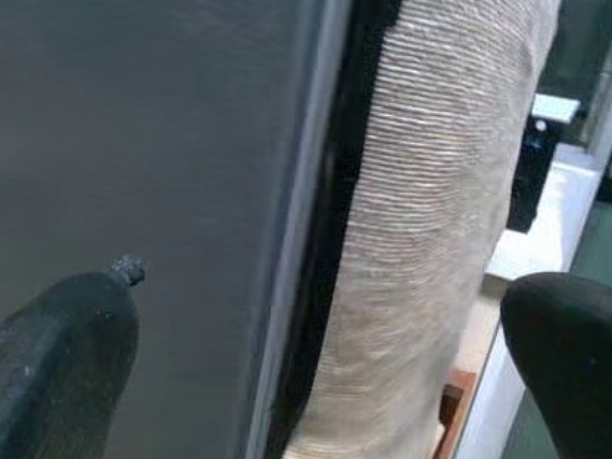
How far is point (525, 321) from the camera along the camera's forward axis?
97mm

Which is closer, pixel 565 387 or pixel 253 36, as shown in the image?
pixel 565 387

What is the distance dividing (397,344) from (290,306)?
0.149 ft

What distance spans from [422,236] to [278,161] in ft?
0.159

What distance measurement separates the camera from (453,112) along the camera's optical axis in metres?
0.160

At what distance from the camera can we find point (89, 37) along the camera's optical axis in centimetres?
16.2

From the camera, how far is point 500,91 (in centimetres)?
17.3

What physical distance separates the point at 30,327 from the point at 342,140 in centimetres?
9.4

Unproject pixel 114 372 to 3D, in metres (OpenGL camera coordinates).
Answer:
(-0.029, -0.022, -0.088)

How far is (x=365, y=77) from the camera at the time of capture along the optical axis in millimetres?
144

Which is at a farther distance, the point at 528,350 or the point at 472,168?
the point at 472,168

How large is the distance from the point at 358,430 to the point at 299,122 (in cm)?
10.6

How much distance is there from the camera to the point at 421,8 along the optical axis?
0.141 meters

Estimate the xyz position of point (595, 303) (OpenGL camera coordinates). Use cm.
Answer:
(3.9, -1.0, -8.3)

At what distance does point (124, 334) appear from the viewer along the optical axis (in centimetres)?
9.2

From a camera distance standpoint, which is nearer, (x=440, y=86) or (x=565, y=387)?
(x=565, y=387)

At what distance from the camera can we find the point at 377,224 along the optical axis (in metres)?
0.161

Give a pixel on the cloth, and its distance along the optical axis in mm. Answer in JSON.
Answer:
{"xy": [446, 177], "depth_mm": 169}
